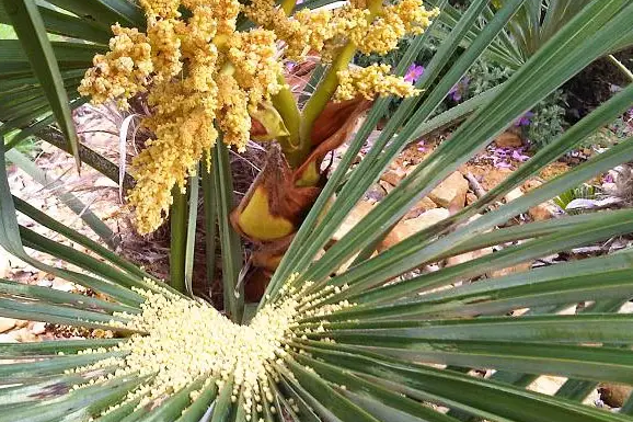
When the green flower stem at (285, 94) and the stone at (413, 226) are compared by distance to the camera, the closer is the green flower stem.
